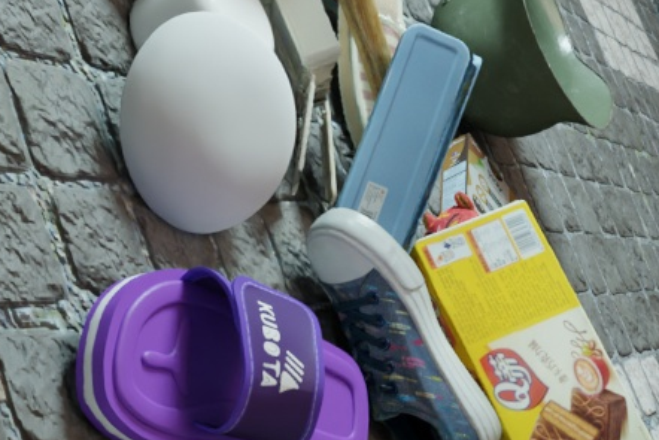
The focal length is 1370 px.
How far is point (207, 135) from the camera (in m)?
0.890
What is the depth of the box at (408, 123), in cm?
113.7
